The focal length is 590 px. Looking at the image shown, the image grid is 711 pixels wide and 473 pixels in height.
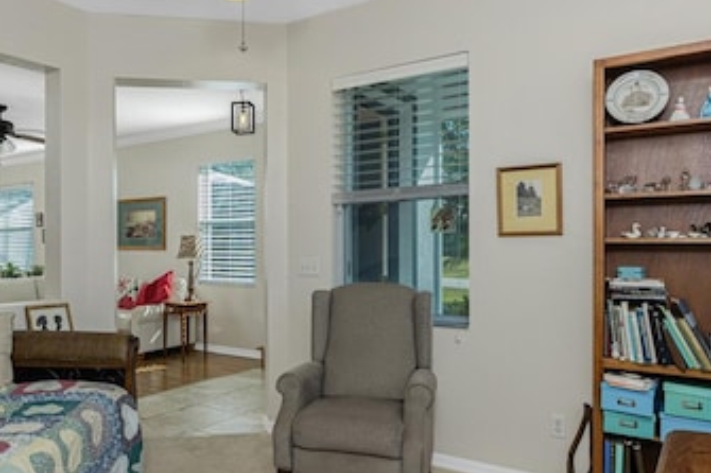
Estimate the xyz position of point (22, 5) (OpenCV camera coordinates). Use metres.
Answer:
(-1.93, -1.34, 3.19)

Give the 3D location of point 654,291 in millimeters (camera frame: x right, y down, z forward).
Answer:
(1254, 240, 2761)

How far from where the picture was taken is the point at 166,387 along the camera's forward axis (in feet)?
16.4

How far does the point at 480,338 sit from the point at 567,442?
25.2 inches

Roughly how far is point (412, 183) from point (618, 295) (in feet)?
4.30

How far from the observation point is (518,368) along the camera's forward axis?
322 centimetres

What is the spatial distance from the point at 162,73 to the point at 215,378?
2.93 meters

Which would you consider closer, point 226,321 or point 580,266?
point 580,266

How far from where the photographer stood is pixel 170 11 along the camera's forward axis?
3.62 m

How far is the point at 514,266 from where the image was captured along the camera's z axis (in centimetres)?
325

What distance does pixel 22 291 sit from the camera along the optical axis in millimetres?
5710

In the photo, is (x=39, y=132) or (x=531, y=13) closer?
(x=531, y=13)

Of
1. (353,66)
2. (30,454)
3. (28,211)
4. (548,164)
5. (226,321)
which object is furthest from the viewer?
(28,211)

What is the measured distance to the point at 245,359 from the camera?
6355 millimetres

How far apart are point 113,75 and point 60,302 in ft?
4.85

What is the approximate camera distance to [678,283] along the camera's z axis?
2951 millimetres

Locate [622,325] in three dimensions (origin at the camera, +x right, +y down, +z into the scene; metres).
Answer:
(1.14, 0.39, 2.79)

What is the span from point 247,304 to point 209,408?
2183mm

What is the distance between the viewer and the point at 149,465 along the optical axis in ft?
10.5

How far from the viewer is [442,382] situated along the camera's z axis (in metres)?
3.44

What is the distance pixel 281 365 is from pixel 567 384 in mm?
1709

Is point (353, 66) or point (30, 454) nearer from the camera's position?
point (30, 454)

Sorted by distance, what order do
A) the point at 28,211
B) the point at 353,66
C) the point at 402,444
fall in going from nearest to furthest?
the point at 402,444
the point at 353,66
the point at 28,211
